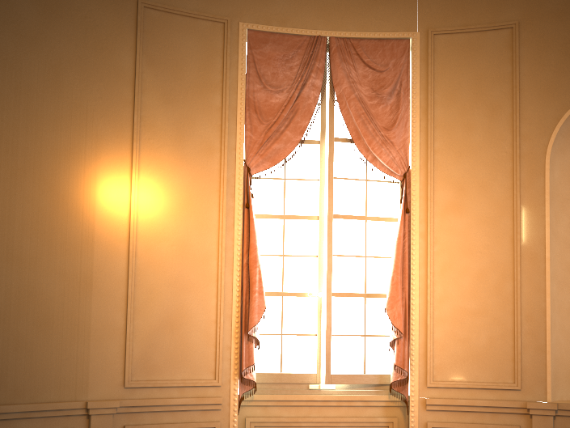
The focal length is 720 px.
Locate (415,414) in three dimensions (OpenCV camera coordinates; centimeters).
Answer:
(99, 152, 529)

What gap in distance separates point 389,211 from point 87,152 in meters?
2.34

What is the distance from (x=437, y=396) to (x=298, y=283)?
1.41m

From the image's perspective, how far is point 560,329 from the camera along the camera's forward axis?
5.21 metres

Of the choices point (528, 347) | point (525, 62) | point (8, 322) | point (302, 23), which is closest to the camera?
point (8, 322)

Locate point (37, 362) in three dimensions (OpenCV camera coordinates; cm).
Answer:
(-162, 97, 478)

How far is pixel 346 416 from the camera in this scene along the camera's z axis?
18.2 ft

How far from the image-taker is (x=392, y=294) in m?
5.40

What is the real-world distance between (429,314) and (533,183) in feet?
4.13

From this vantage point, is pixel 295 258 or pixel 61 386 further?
pixel 295 258

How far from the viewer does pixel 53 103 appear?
16.7 ft

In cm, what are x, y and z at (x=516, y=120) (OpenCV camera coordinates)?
(176, -71, 544)

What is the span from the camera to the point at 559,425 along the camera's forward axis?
195 inches

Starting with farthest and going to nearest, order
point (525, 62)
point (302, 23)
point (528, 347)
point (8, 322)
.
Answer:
point (302, 23)
point (525, 62)
point (528, 347)
point (8, 322)

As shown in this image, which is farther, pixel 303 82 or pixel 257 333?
pixel 303 82

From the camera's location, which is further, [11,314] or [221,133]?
[221,133]

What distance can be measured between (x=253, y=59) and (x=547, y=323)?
119 inches

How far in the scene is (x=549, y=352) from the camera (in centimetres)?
505

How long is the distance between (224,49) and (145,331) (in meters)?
2.22

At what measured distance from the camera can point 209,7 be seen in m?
5.73

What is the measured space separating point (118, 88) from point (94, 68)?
206 millimetres

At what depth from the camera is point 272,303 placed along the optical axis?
18.7ft

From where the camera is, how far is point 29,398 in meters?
4.72
